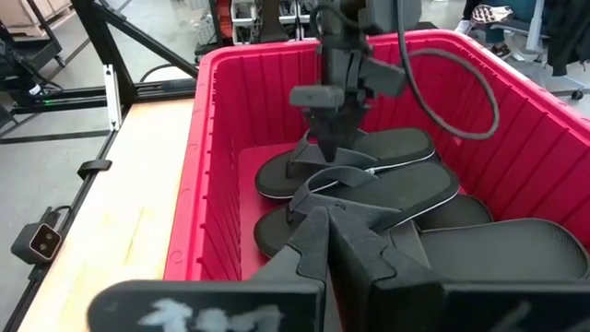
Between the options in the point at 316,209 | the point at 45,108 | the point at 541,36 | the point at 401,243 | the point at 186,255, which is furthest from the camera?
the point at 541,36

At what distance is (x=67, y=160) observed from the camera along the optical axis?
194.0 centimetres

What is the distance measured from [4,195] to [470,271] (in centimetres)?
239.5

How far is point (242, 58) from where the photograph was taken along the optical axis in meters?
0.484

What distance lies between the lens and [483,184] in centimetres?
46.6

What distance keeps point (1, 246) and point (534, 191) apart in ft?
6.984

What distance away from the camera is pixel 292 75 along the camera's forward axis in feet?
1.694

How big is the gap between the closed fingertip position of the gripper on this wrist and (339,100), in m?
0.233

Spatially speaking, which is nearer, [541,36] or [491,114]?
[491,114]

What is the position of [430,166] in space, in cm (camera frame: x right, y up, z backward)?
(19.1, 0.1, -41.9)

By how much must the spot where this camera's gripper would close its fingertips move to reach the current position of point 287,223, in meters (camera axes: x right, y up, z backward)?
(-0.022, -0.062, -0.318)

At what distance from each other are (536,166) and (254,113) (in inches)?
17.05

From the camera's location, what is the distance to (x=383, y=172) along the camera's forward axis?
436 mm

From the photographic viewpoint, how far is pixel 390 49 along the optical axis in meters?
0.508

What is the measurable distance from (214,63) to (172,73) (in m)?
0.439

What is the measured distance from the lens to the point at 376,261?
0.211 ft

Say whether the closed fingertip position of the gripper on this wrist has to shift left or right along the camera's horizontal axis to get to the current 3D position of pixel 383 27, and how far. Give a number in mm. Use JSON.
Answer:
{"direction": "right", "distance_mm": 77}

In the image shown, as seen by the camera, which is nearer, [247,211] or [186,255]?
[186,255]

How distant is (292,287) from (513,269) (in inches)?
13.59

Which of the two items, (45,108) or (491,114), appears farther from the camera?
(45,108)

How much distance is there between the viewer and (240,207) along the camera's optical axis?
0.504m

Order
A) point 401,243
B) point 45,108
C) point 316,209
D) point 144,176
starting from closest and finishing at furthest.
1. point 316,209
2. point 401,243
3. point 144,176
4. point 45,108

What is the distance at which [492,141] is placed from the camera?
437 millimetres

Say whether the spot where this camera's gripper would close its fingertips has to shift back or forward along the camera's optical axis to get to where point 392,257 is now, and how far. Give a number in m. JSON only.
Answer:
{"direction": "back", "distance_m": 0.043}

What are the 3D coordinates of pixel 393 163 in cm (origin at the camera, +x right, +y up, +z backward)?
(14.5, 0.5, -44.0)

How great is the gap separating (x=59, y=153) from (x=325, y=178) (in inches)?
89.63

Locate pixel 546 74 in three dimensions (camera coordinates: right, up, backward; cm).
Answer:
(182.2, 67.4, -214.0)
